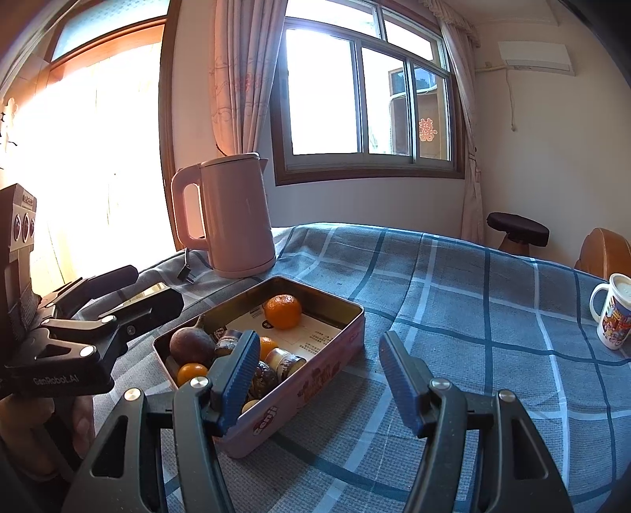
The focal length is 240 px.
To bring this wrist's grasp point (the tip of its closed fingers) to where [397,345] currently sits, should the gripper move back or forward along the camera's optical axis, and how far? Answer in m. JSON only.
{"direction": "back", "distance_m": 0.028}

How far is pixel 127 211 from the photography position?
88.9 cm

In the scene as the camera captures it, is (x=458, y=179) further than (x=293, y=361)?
Yes

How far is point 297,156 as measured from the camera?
47.25 inches

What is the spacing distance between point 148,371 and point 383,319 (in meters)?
0.311

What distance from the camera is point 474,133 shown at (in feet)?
5.459

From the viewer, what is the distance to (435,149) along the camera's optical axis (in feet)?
5.899

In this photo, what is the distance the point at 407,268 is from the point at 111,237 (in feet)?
4.338

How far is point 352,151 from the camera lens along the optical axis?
141.0cm

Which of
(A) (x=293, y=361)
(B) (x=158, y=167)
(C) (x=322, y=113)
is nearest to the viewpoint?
(A) (x=293, y=361)

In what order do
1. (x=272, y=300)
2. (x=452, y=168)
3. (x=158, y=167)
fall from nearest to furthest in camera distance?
(x=272, y=300), (x=158, y=167), (x=452, y=168)

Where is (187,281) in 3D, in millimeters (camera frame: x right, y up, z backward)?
(-262, -18, -436)

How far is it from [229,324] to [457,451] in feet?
0.983

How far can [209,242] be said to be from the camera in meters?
0.440

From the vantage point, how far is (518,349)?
0.218 meters

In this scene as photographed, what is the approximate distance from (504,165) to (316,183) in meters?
1.959

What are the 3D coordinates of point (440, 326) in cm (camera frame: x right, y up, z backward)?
(16.0, -7.1, -28.3)

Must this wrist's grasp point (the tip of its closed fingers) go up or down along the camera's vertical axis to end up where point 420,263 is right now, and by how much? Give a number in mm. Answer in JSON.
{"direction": "up", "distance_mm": 51}

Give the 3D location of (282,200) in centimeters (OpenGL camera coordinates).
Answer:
(-18.5, 36.7, -120.4)

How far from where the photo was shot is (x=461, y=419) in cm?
5.4

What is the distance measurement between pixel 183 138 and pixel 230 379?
1161mm

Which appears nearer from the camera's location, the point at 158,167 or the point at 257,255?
the point at 257,255

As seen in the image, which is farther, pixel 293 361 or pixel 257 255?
pixel 257 255

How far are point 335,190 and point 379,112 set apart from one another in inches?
28.85

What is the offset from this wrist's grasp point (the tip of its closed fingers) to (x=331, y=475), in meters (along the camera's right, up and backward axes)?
(0.008, -0.117, -0.005)

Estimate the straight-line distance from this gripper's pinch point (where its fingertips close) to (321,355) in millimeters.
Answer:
84

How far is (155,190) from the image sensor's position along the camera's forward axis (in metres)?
0.913
